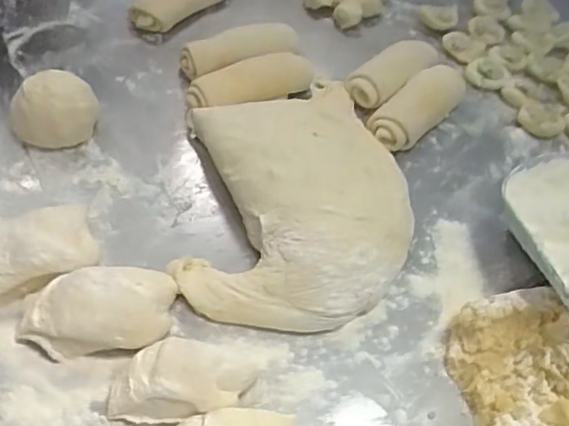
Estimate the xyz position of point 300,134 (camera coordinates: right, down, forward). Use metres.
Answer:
(0.015, -0.076, 0.555)

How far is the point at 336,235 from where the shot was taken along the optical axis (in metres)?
0.494

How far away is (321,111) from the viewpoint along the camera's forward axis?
60.1 centimetres

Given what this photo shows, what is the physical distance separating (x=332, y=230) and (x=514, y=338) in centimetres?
17.5

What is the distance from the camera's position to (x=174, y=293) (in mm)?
496

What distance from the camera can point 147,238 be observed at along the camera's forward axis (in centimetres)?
54.2

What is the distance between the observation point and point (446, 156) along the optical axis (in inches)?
24.86

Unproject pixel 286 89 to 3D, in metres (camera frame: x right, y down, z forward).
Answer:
(0.003, -0.154, 0.709)

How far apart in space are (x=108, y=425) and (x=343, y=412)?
0.603 ft

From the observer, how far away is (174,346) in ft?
1.480

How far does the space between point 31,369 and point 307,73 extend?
452 mm

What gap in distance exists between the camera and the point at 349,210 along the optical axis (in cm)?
50.9

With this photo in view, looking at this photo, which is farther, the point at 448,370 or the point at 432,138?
the point at 432,138

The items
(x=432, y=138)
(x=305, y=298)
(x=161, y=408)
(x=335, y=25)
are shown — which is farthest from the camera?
(x=335, y=25)

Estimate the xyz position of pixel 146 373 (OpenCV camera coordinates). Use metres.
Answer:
(-0.106, 0.123, 0.439)

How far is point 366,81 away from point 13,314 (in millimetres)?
425

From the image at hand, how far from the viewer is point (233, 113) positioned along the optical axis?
0.590m

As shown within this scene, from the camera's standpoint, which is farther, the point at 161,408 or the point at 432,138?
the point at 432,138

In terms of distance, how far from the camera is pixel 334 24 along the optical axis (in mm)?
754

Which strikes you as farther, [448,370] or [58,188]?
[58,188]

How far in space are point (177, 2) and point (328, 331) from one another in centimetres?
48.8

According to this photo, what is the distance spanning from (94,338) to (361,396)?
22.0cm

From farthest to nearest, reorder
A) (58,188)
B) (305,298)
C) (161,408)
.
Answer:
(58,188) → (305,298) → (161,408)
